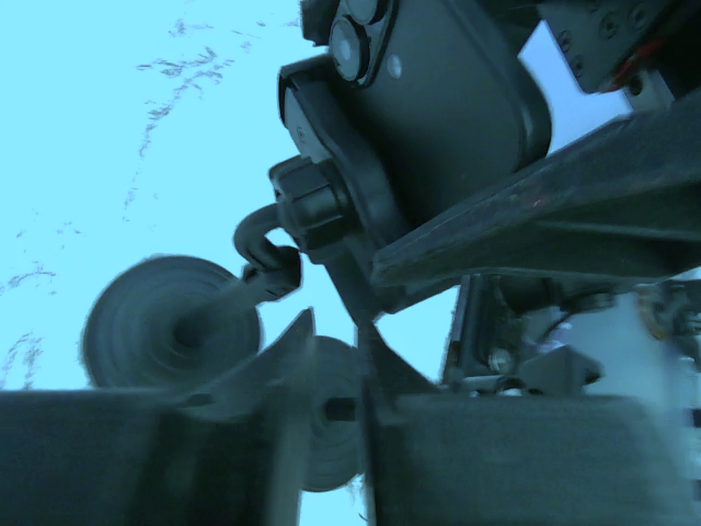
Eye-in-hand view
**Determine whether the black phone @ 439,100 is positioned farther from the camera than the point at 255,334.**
no

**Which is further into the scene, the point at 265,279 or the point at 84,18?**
point at 84,18

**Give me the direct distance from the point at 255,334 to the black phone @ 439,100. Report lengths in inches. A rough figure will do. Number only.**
10

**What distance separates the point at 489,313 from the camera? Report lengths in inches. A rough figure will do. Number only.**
18

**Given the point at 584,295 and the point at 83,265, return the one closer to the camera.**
point at 83,265

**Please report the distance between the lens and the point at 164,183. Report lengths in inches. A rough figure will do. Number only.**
12

